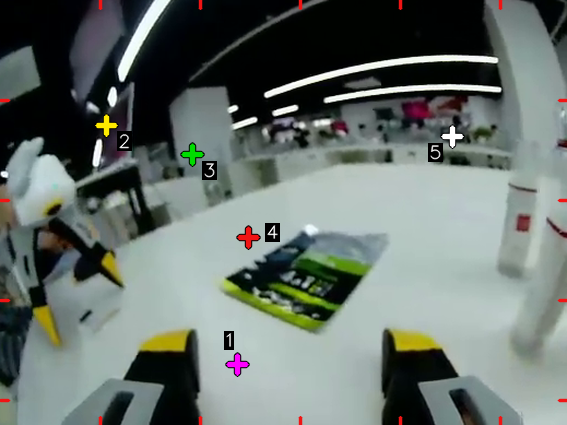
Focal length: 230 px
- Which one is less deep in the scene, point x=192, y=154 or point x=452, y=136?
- Point x=452, y=136.
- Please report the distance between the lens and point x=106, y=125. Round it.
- 62 centimetres.
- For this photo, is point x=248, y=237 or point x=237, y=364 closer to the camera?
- Point x=237, y=364.
